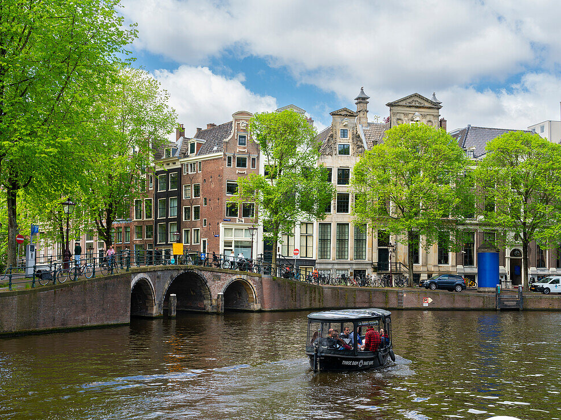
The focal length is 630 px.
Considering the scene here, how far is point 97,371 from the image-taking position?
22034 mm

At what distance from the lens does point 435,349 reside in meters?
29.7

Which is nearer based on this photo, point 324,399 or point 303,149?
point 324,399

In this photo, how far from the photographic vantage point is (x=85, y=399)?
1807 cm

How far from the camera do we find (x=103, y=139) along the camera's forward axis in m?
34.6

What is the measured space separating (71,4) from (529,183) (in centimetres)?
4363

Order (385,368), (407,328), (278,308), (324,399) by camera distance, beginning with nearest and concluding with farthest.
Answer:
(324,399), (385,368), (407,328), (278,308)

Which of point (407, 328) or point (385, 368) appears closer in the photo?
point (385, 368)

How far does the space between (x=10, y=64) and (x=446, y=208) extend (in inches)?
1527

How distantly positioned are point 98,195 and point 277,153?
50.7 ft

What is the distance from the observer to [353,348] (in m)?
22.9

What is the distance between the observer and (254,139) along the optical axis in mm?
55282

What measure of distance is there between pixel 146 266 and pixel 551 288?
39.4 m

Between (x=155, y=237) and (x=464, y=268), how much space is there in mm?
33243

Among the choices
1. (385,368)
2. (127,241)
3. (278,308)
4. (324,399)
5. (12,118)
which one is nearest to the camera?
(324,399)

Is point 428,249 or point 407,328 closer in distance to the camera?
point 407,328

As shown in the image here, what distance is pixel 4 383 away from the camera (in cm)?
1982

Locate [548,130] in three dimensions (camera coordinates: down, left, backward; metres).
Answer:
(-9.48, -31.74, -74.30)

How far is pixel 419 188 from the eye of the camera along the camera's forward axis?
55432mm

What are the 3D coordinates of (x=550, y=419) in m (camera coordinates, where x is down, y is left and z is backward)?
(5.78, -7.45, -17.29)

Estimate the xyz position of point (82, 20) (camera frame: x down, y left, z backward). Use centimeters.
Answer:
(-928, 965, -3060)

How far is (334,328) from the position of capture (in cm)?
2314

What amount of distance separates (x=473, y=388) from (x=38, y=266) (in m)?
27.9
